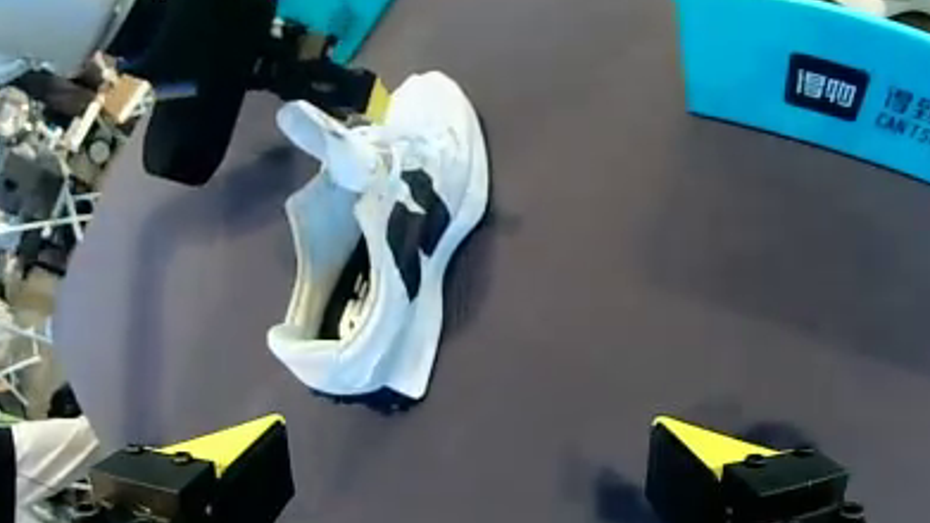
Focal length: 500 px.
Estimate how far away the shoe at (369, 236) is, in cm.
39.3
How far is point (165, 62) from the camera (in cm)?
19.6
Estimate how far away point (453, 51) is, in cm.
51.0
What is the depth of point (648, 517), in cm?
27.9
